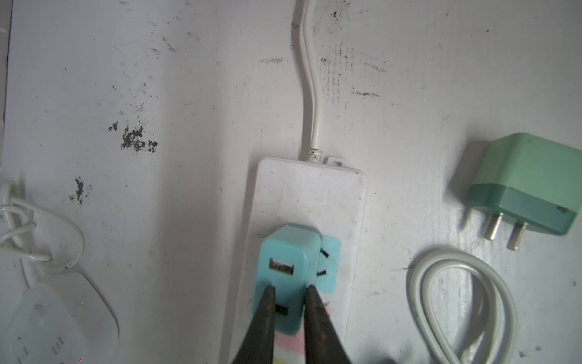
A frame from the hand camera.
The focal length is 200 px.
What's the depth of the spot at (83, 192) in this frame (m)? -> 0.23m.
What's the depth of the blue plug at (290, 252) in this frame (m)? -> 0.09m.
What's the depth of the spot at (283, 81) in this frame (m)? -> 0.18m.
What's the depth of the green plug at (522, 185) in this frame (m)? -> 0.12m.
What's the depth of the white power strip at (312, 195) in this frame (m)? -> 0.14m.
